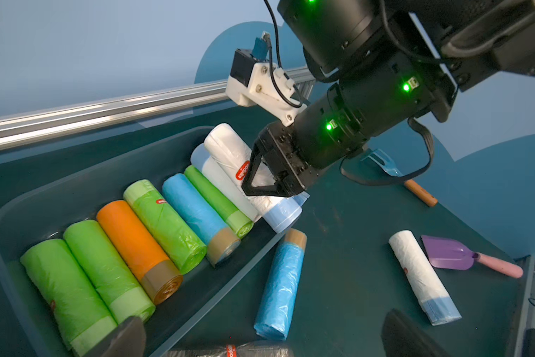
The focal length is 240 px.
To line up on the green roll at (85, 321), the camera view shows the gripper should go down.
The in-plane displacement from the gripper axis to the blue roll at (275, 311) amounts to 2.0cm right and 18.2cm down.
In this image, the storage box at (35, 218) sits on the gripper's left.
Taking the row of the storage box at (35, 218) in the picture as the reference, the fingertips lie below it.
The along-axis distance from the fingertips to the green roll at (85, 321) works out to 9.5cm.
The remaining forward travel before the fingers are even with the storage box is 18.5cm.
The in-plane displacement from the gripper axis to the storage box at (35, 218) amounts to 28.3cm left and 8.3cm down.
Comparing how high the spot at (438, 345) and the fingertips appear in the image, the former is lower.
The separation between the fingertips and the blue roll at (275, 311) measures 22.9cm.
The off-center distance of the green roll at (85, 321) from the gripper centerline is 18.1cm left.
